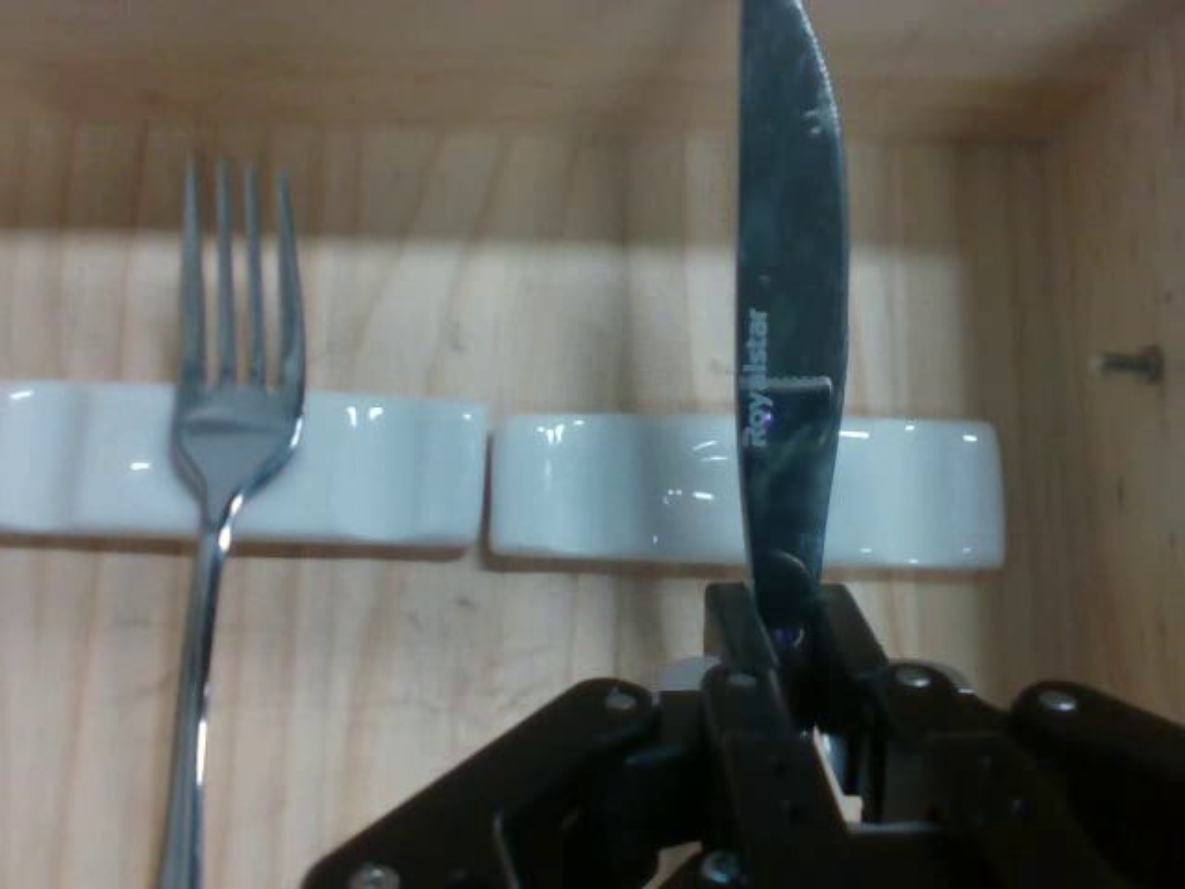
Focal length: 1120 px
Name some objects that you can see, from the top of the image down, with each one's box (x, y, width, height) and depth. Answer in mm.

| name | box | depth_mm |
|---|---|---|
| silver metal fork | [159, 163, 147, 726] | 240 |
| metal screw | [1091, 346, 74, 37] | 221 |
| white ceramic cutlery rest | [0, 382, 487, 166] | 240 |
| white ceramic cutlery rest | [491, 415, 514, 155] | 243 |
| metal screw | [894, 665, 37, 24] | 139 |
| metal screw | [605, 687, 32, 24] | 133 |
| metal screw | [1039, 689, 39, 24] | 132 |

